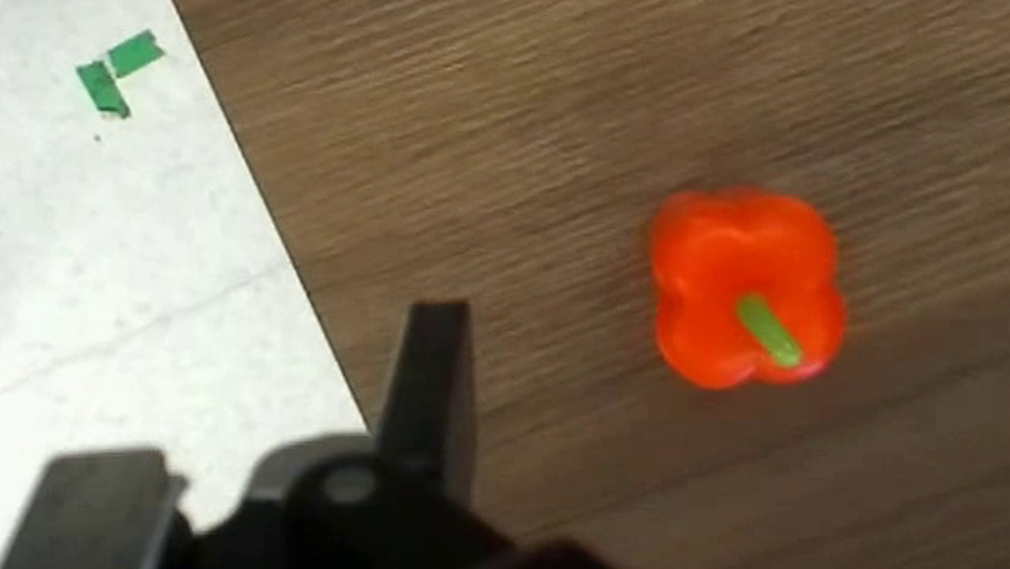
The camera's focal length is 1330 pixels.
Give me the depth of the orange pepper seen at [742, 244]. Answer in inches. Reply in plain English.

The estimated depth of the orange pepper seen at [742, 244] from the camera is 13.0in.

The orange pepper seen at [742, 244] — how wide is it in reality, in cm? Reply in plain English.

The real-world width of the orange pepper seen at [742, 244] is close to 4.4cm.

